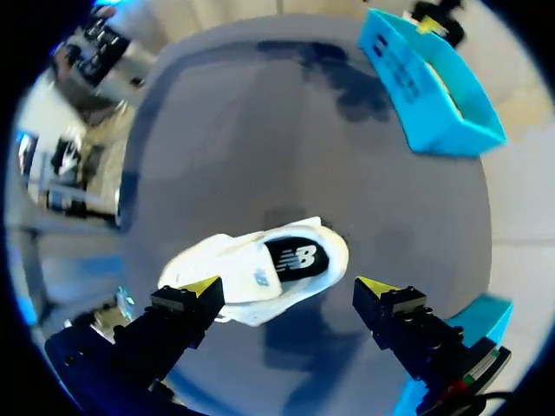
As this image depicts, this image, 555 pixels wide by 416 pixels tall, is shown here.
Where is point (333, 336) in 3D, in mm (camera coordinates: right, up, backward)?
(79, -221, -265)

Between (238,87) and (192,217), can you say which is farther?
(238,87)

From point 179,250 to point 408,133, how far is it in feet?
1.604

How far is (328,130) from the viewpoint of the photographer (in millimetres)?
295

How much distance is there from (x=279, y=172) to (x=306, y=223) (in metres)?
0.093

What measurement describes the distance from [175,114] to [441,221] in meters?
0.613

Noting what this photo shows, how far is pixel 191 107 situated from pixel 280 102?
19.4cm

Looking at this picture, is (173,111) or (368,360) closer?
(368,360)

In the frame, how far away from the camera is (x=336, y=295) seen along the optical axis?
10.73 inches

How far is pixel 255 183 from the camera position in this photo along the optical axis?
287mm

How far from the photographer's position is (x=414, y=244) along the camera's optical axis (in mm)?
279

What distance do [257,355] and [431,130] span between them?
51.1 cm

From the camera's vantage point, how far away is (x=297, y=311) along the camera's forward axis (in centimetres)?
27.0

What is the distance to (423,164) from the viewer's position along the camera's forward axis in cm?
29.2

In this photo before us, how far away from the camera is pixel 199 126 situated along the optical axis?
29.6 centimetres

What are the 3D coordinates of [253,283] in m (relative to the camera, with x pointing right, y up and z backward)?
(-0.039, -0.077, -0.187)

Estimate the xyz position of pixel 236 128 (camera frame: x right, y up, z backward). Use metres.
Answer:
(-0.096, 0.153, -0.295)

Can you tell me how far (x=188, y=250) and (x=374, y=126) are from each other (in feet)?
1.303

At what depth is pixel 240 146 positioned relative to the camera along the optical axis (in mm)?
292

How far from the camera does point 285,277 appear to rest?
235 mm
